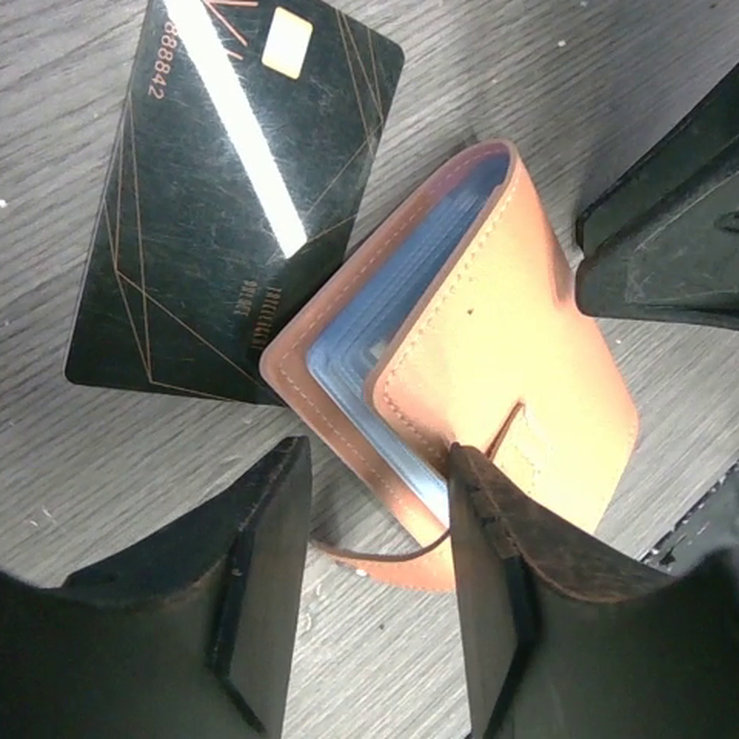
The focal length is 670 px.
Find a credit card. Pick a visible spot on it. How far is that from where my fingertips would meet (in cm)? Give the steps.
Where the fingertips would meet: pixel (373, 453), depth ≈ 14.9 cm
Credit card: pixel (227, 202), depth ≈ 13.5 cm
Forward = object depth − fingertip depth = 13.5 − 14.9 = -1.4 cm
Right of the fingertips ≈ -3.0 cm
Down from the fingertips ≈ -5.3 cm
Straight-line distance = √(forward² + right² + down²) = √((-1.4)² + (-3.0)² + (-5.3)²) = 6.2 cm
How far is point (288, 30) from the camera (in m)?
0.130
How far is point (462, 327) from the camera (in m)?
0.147
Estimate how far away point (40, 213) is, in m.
0.116
